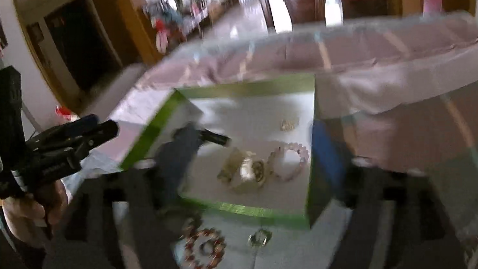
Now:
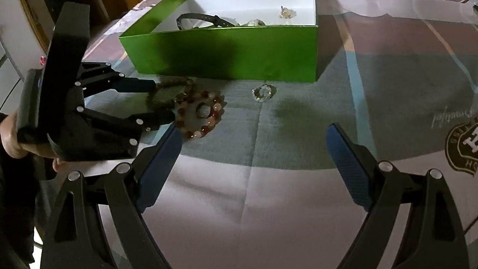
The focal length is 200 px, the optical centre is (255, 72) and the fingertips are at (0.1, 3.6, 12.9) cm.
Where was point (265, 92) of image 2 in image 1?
[261, 238]
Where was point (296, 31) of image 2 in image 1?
[287, 215]
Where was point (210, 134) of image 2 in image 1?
out of view
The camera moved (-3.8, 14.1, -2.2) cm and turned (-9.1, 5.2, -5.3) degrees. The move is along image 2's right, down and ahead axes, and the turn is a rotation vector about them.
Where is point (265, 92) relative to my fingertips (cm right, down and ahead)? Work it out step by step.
Match in image 1: (261, 238)
Lens distortion: too large to triangulate
Estimated depth ≈ 22.2 cm
Right of the camera = (x − centre x) × depth ÷ focal length = (265 − 255) × 22.2 ÷ 200 = 1.1 cm
Down from the camera = (y − centre y) × depth ÷ focal length = (92 − 72) × 22.2 ÷ 200 = 2.2 cm
From the fingertips = (right, down, depth) − fingertips = (1.1, 2.2, 22.2) − (0.1, 3.6, 12.9) = (1.0, -1.4, 9.3) cm
If I closed now, would that point be between the fingertips? no
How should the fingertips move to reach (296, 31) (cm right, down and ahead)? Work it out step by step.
Match in image 1: (287, 215)
Lens distortion: too large to triangulate
Estimated depth ≈ 18.1 cm
Right of the camera = (x − centre x) × depth ÷ focal length = (296 − 255) × 18.1 ÷ 200 = 3.7 cm
Down from the camera = (y − centre y) × depth ÷ focal length = (31 − 72) × 18.1 ÷ 200 = -3.7 cm
From the fingertips = (right, down, depth) − fingertips = (3.7, -3.7, 18.1) − (0.1, 3.6, 12.9) = (3.6, -7.3, 5.2) cm
If I closed now, would that point be between the fingertips? no
